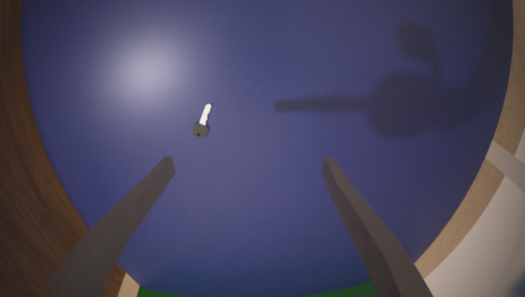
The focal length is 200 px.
The TCP must translate sideways to align with the key, by 2.7 inches left.
Measured along the approach axis, the fingertips are short of the key by 4.8 inches.
